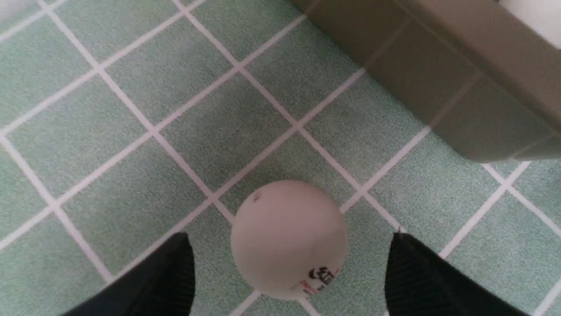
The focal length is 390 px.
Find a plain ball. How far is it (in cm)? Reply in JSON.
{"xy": [289, 229], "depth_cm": 12.8}
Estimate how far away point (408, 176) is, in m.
0.17
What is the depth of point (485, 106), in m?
0.13
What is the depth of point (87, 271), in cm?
15.8
